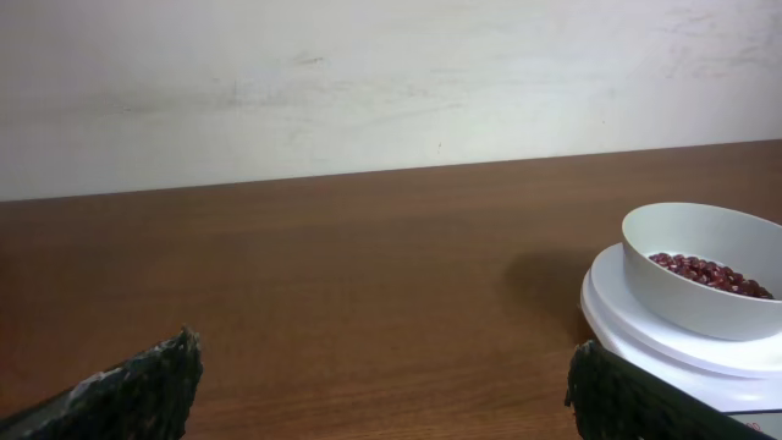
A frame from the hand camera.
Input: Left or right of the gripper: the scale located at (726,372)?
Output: Right.
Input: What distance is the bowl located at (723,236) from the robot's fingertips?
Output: 34.4 centimetres.
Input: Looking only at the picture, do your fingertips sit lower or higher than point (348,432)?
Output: Higher.
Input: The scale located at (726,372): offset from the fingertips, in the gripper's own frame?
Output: Right: 21.5 centimetres / down: 12.6 centimetres / forward: 11.4 centimetres.
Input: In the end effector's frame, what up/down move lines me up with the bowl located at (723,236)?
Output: Down: 7.7 centimetres.
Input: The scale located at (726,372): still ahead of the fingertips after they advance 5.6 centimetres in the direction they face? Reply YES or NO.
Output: YES.
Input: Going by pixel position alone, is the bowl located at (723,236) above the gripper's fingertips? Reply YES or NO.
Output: YES.
